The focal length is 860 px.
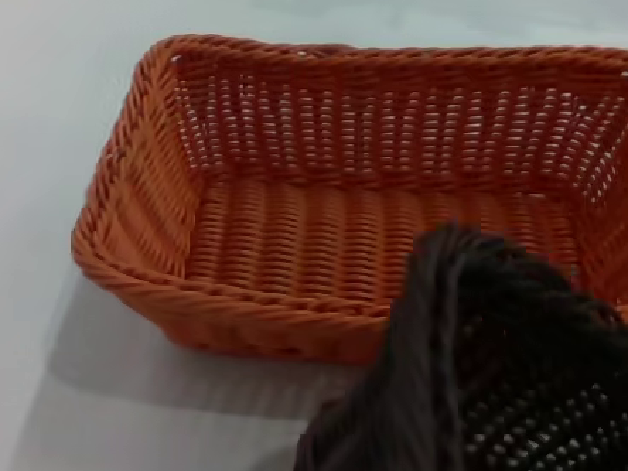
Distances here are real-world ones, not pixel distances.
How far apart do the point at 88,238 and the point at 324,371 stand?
14.7 centimetres

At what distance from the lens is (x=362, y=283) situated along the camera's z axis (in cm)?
50.6

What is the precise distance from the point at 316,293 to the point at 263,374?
0.060m

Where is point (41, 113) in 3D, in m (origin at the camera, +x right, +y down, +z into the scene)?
(-0.199, -0.089, 0.621)

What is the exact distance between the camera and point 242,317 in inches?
15.57

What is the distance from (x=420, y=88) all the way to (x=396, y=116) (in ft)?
0.077

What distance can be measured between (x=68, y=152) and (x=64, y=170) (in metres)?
0.019

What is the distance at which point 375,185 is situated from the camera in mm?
564

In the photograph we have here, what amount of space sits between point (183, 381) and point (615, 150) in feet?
0.944

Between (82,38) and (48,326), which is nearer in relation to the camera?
(48,326)

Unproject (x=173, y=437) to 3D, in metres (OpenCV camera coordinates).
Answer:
(-0.072, 0.103, 0.437)

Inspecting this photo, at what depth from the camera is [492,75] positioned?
0.520 meters

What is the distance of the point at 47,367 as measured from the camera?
46.7 centimetres

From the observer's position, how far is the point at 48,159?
1.928 feet

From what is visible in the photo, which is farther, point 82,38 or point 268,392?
point 82,38

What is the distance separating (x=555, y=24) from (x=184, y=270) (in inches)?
15.07

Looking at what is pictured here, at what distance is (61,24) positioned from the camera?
0.704 metres

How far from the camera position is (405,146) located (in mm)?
550

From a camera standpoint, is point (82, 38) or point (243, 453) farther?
point (82, 38)

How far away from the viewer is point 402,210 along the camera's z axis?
55.0 centimetres

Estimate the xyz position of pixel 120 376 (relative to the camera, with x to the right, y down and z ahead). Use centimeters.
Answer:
(-10.5, 7.7, 46.3)
